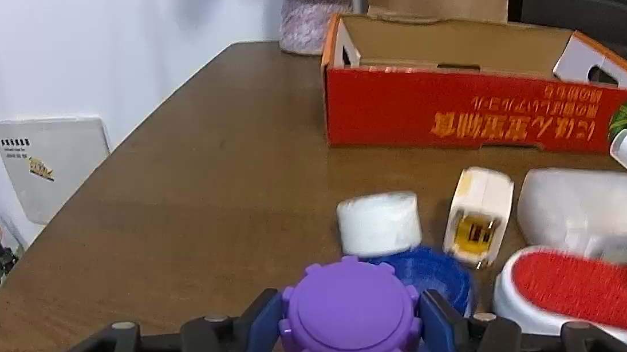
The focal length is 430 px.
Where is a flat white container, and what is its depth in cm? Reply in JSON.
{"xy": [589, 213], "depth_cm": 22.0}
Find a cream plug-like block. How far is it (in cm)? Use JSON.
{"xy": [480, 221], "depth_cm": 22.5}
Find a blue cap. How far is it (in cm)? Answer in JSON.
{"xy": [438, 278], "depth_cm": 20.6}
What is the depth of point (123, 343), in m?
0.082
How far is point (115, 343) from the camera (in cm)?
8.3
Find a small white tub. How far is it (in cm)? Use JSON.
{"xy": [379, 221], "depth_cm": 22.1}
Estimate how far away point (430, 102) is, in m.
0.329
